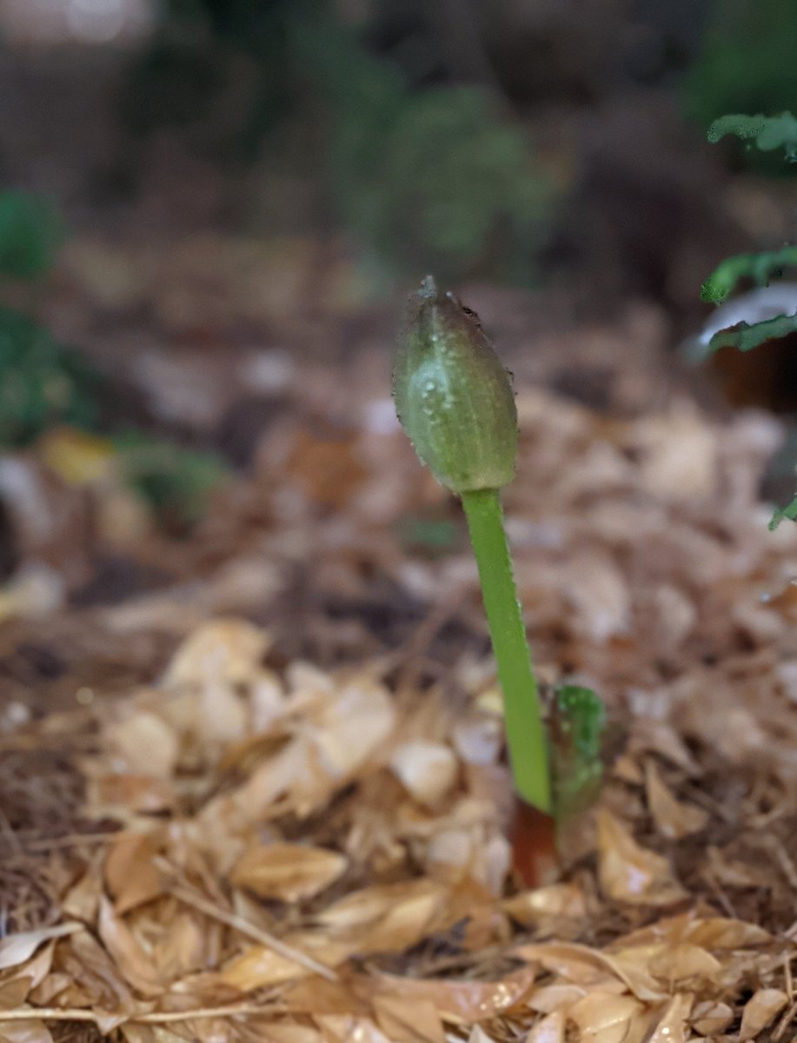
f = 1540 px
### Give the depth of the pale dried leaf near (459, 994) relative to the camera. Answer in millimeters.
390mm

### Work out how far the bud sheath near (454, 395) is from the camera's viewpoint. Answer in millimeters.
356mm

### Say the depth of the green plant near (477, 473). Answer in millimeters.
366mm

